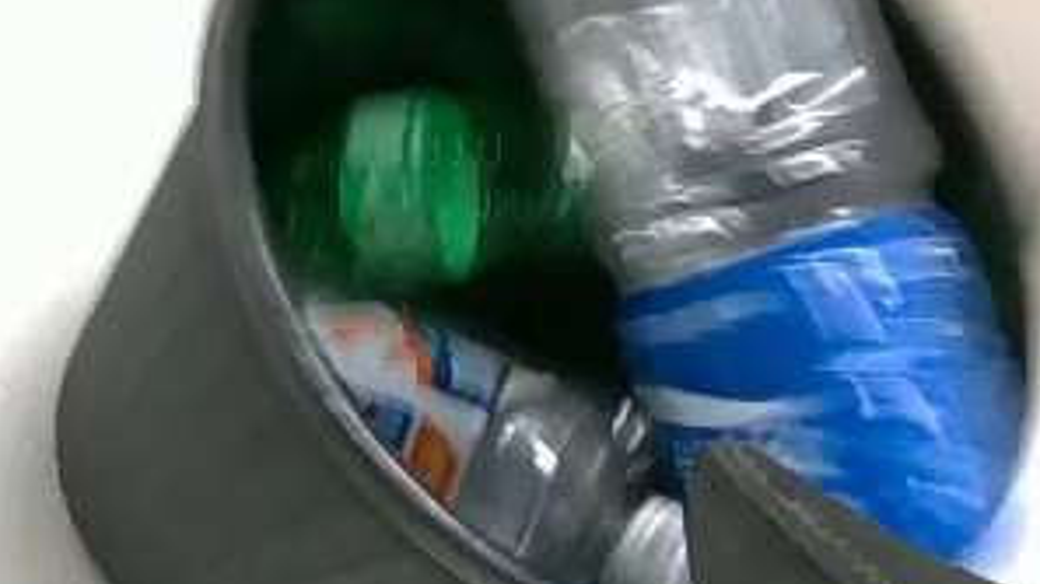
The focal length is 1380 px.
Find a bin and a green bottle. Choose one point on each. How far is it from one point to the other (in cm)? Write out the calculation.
Bin: pixel (229, 494), depth ≈ 36.3 cm
Green bottle: pixel (425, 187), depth ≈ 41.0 cm
Difference across the image ≈ 10.1 cm
Depth difference = 41.0 - 36.3 = 4.7 cm
Straight-line distance = √(difference across the image² + depth difference²) = √(10.1² + 4.7²) = 11.1 cm
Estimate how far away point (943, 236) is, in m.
0.341
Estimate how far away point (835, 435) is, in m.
0.321
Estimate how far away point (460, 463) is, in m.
0.370
